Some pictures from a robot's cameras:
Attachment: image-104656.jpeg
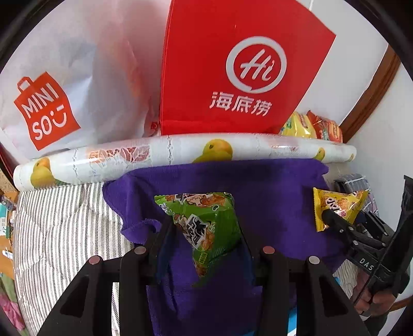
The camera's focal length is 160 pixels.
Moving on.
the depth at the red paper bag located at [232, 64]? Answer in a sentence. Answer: It's 14.7 centimetres away.
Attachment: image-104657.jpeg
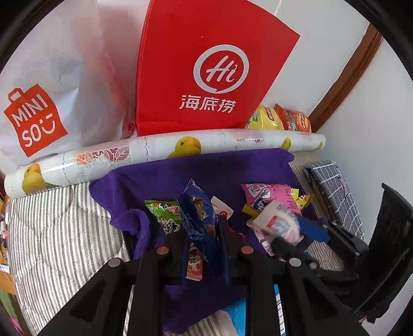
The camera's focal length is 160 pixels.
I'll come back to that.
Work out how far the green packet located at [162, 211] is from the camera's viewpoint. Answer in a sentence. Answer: It's roughly 17.8 centimetres from the lens.
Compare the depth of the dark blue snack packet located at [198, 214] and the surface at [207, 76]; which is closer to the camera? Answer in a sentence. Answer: I'd say the dark blue snack packet located at [198, 214].
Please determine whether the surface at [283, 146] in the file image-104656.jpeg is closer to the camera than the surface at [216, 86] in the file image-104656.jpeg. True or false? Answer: false
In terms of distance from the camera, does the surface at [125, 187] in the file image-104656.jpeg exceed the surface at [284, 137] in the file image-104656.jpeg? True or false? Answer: false
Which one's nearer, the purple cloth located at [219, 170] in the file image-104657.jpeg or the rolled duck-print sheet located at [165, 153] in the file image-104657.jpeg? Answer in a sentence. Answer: The rolled duck-print sheet is the nearer one.
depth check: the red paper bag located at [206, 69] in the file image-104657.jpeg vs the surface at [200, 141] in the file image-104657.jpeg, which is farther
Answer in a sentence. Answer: The surface at [200, 141] in the file image-104657.jpeg is further away.
